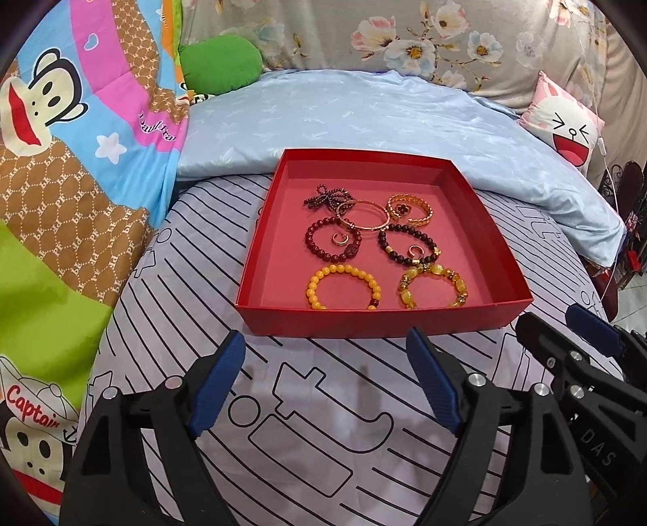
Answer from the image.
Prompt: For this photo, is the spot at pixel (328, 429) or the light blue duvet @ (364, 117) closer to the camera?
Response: the spot at pixel (328, 429)

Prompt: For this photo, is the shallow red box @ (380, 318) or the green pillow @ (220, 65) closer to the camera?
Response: the shallow red box

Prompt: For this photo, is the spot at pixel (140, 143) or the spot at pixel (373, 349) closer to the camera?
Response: the spot at pixel (373, 349)

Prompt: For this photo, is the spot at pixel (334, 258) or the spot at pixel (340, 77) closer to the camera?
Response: the spot at pixel (334, 258)

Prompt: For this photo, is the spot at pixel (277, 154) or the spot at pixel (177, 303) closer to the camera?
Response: the spot at pixel (177, 303)

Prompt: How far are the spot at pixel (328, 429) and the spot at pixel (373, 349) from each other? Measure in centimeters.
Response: 7.2 cm

